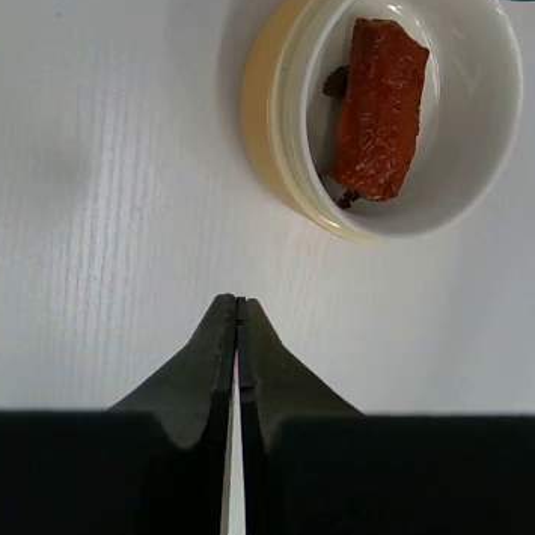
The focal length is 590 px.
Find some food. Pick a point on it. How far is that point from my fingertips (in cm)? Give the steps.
Where the fingertips would meet: pixel (240, 314), depth ≈ 14.9 cm
Food: pixel (388, 62), depth ≈ 23.6 cm
Ahead = object depth - fingertip depth = 23.6 - 14.9 = 8.7 cm
Right of the fingertips ≈ 5.8 cm
Down from the fingertips ≈ -9.0 cm
Distance = √(ahead² + right² + down²) = √(8.7² + 5.8² + (-9.0)²) = 13.8 cm
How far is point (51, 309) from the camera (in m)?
0.250
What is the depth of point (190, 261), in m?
0.269
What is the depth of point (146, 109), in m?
0.243
